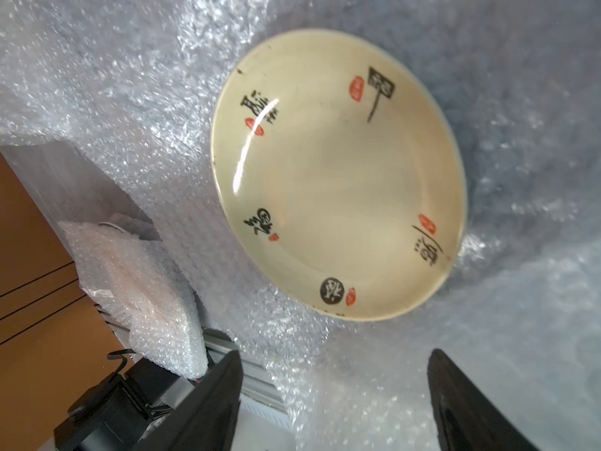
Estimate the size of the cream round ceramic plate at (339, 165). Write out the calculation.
Real size ≈ 14.6 cm
Edges: (267, 40), (411, 308)
Size in pixels = √((411 - 267)² + (308 - 40)²) = 304 px
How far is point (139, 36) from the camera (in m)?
0.153
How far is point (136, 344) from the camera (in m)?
0.343
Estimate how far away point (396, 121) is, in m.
0.114
